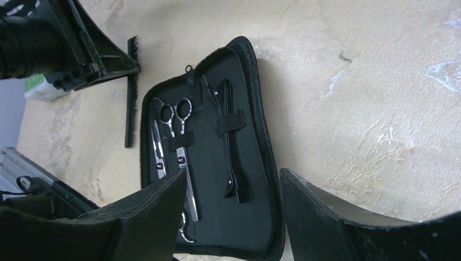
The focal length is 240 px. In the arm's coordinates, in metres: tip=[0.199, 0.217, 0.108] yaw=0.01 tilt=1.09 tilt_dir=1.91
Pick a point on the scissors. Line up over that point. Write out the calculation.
Scissors: at (183, 160)
Where the gripper would land: (268, 175)
Error right in the image ≈ -0.119 m
Error up in the image ≈ 0.020 m
Image right, in the arm's axes = (cos(yaw), sin(yaw)) = (cos(0.01), sin(0.01)) = (1.000, 0.010)
Image up, in the arm's axes = (-sin(yaw), cos(yaw)) = (-0.010, 1.000)
Move = error right × image right + error up × image up = -0.119 × (1.000, 0.010) + 0.020 × (-0.010, 1.000) = (-0.119, 0.019) m
New position = tip + move = (0.199, 0.217) + (-0.119, 0.019) = (0.080, 0.236) m
Length of the move = √((-0.119)² + 0.019²) = 0.121 m
Lined up before moving (within 0.02 m)? 0.121 ≥ 0.02, so no
